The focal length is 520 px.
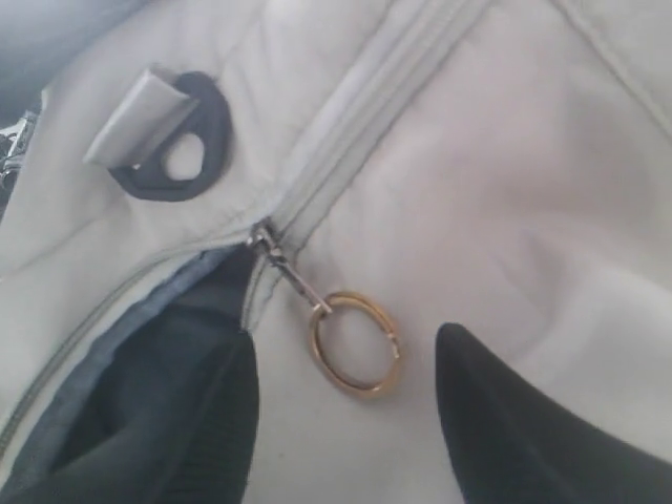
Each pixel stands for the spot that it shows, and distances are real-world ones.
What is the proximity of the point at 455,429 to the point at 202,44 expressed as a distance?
11.8 centimetres

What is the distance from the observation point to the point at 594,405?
0.131m

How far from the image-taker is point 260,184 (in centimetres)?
14.8

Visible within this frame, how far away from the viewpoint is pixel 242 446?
0.105 metres

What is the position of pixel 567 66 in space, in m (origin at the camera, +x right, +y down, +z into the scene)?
(0.058, -0.041, 0.131)

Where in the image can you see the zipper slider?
[268, 247]

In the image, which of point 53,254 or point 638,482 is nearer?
point 638,482

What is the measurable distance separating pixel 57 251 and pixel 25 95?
0.051 m

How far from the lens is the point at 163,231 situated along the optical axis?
167 millimetres

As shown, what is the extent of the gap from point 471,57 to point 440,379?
3.05 inches

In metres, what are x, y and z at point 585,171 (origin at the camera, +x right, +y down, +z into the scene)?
(0.064, -0.015, 0.134)

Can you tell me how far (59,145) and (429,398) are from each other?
139 mm

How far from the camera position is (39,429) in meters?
0.159

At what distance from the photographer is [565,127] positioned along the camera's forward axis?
5.29 inches

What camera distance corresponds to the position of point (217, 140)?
0.149 meters

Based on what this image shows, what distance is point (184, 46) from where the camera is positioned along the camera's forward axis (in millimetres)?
149

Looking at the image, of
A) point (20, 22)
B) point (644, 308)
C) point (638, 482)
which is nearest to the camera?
point (638, 482)

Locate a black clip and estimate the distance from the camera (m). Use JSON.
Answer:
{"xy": [180, 152], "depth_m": 0.162}

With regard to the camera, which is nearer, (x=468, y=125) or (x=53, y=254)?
(x=468, y=125)
